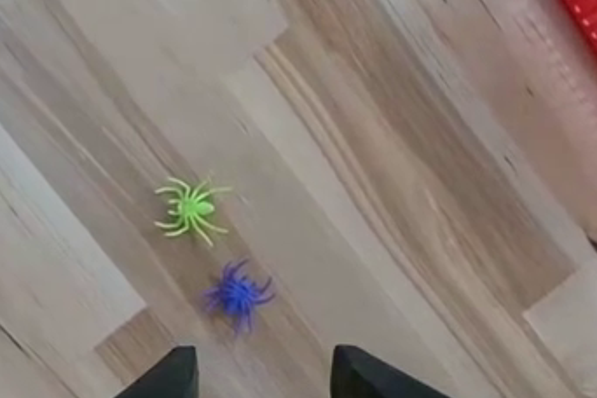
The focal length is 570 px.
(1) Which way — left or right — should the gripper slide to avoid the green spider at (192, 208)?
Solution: Right.
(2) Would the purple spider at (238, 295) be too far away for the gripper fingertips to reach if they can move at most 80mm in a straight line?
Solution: Yes.
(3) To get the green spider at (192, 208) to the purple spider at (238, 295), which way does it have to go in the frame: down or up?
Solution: Down.
